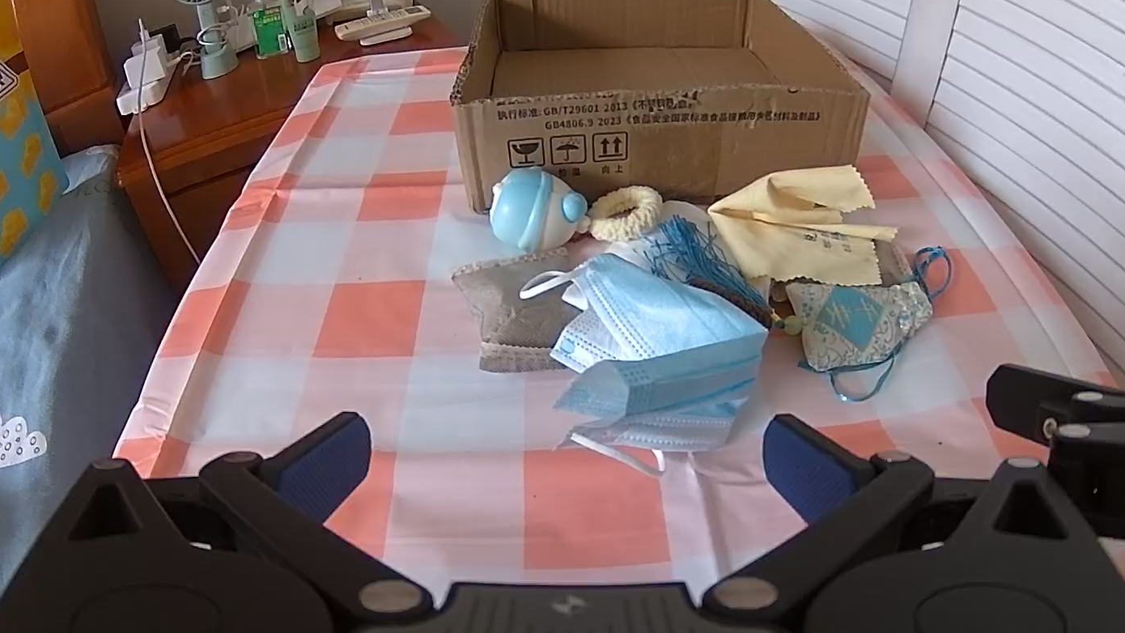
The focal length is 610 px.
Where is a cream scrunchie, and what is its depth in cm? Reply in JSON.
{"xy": [626, 212], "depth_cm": 34.9}
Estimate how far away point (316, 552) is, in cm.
6.3
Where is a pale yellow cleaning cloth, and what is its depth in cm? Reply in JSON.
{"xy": [783, 227], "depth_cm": 32.7}
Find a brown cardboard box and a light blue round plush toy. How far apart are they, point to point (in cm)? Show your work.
Brown cardboard box: at (680, 91), depth ≈ 31.6 cm
Light blue round plush toy: at (536, 212), depth ≈ 31.0 cm
Gap in the image plane ≈ 10.3 cm
Depth gap = 31.6 - 31.0 = 0.6 cm
Distance = √(gap in the image plane² + depth gap²) = √(10.3² + 0.6²) = 10.3 cm
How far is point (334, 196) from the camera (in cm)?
38.1
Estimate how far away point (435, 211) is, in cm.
37.0
